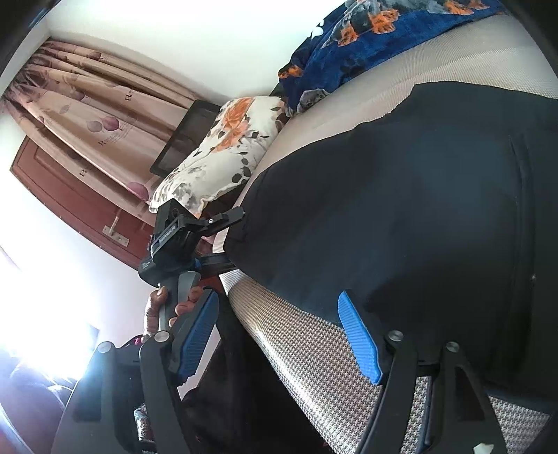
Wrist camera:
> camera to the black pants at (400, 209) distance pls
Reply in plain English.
It's roughly 125 mm from the lens.
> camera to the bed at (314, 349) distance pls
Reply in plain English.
It's roughly 141 mm from the lens.
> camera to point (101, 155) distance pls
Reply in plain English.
It's roughly 762 mm from the lens.
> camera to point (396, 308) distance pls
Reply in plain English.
It's roughly 105 mm from the lens.
